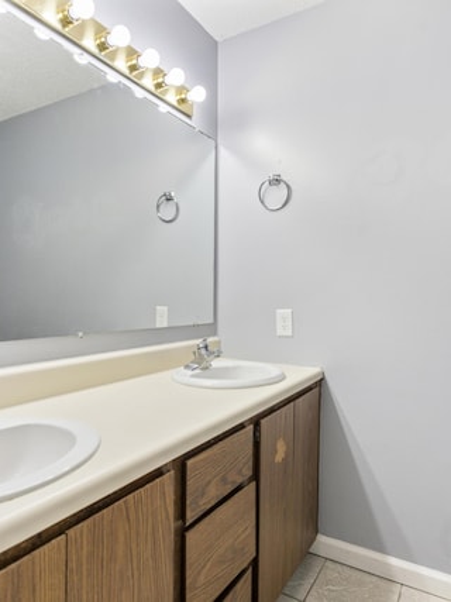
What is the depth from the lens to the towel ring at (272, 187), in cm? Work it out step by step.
Edges: (275, 173), (275, 212)
Physical size parallel to the image plane ≈ 17.0 cm
Size in the image = 212 - 173 = 39 px
Focal length ≈ 410 px
Depth = focal length · physical size / size in the image = 410 · 17.0 / 39 = 178.7 cm
